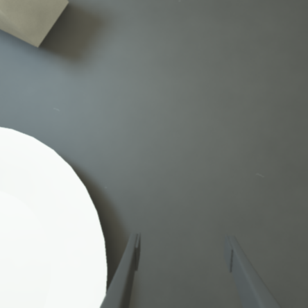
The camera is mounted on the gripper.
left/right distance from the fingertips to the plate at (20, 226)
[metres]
0.123 metres left to line up with the plate at (20, 226).
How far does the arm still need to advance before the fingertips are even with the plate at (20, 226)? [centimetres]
Looks like 8.4 centimetres.
